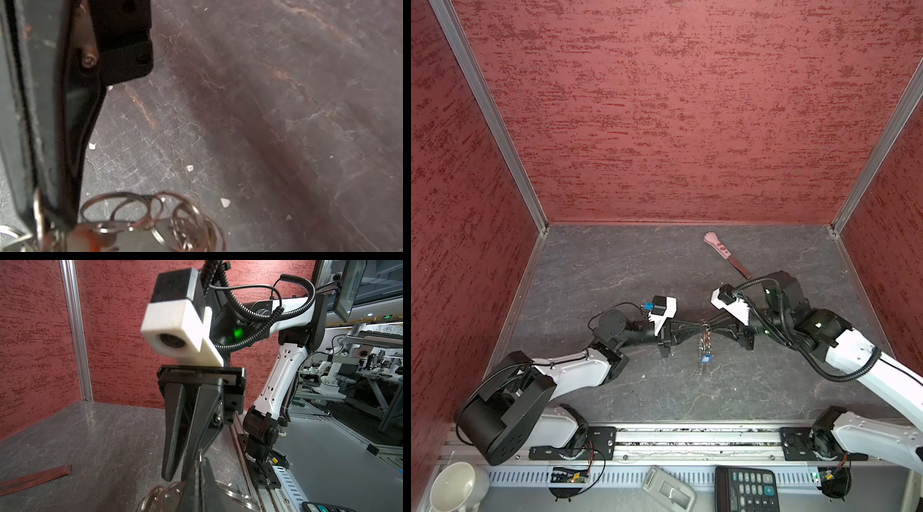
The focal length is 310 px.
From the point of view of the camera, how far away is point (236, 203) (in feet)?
1.087

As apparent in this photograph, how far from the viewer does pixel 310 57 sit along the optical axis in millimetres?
422

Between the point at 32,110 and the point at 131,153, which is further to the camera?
the point at 131,153

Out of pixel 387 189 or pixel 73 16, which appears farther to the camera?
pixel 387 189

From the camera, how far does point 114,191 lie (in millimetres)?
327

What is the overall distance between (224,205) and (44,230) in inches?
10.63

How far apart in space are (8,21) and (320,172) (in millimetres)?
330

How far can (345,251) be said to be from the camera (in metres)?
0.318

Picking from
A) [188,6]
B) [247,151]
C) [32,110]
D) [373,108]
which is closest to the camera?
[32,110]

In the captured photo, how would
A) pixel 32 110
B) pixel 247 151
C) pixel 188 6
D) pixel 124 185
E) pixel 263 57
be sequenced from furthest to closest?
pixel 188 6 > pixel 263 57 > pixel 247 151 > pixel 124 185 > pixel 32 110

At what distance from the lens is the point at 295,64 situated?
41.6cm

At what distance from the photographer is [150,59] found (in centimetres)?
14.6

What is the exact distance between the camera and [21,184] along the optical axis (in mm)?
67

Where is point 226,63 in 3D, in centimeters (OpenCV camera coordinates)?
(2.9, -7.7, 41.3)

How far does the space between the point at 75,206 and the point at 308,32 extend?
0.422 m

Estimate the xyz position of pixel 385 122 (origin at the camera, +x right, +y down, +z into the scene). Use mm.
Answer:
(193, -5, 382)

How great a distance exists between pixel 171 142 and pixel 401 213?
0.226 metres

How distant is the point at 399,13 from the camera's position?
46.1 cm

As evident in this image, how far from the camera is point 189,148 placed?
1.166 ft

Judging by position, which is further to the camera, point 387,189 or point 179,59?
point 179,59

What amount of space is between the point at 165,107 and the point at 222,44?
0.391ft

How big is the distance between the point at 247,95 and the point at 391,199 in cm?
16.6

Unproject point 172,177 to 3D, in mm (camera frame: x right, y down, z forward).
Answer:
(-34, 51, 340)
